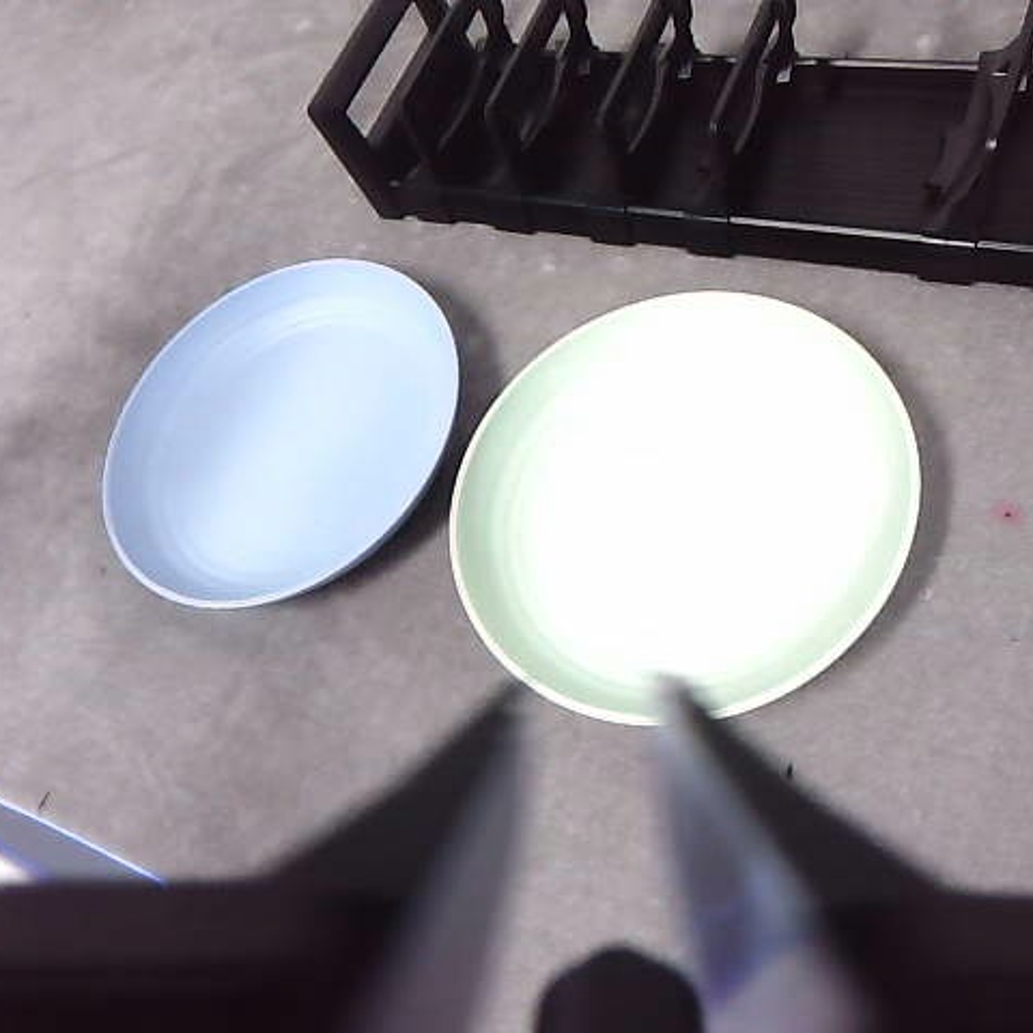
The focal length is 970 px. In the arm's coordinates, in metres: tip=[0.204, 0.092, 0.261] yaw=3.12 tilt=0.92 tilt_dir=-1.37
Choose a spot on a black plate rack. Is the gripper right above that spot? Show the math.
Black plate rack: at (999, 166)
Going straight down, the gripper lands at: (792, 928)
Offset right in the image ≈ 0.123 m
Offset up in the image ≈ 0.315 m
Image right, in the arm's axes = (cos(yaw), sin(yaw)) = (cos(3.12), sin(3.12)) = (-1.000, 0.022)
Image up, in the arm's axes = (-sin(yaw), cos(yaw)) = (-0.022, -1.000)
Move = offset right × image right + offset up × image up = 0.123 × (-1.000, 0.022) + 0.315 × (-0.022, -1.000) = (-0.130, -0.312) m
New position = tip + move = (0.204, 0.092) + (-0.130, -0.312) = (0.074, -0.220) m
Distance to move = √((-0.130)² + (-0.312)²) = 0.338 m
Lined up (within 0.02 m)? 0.338 ≥ 0.02, so no
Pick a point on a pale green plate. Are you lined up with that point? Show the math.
Pale green plate: at (687, 504)
Going straight down, the gripper lands at: (792, 928)
Offset right in the image ≈ -0.030 m
Offset up in the image ≈ 0.171 m
Image right, in the arm's axes = (cos(yaw), sin(yaw)) = (cos(3.12), sin(3.12)) = (-1.000, 0.022)
Image up, in the arm's axes = (-sin(yaw), cos(yaw)) = (-0.022, -1.000)
Move = offset right × image right + offset up × image up = -0.030 × (-1.000, 0.022) + 0.171 × (-0.022, -1.000) = (0.026, -0.172) m
New position = tip + move = (0.204, 0.092) + (0.026, -0.172) = (0.230, -0.080) m
Distance to move = √(0.026² + (-0.172)²) = 0.174 m
Lined up (within 0.02 m)? 0.174 ≥ 0.02, so no
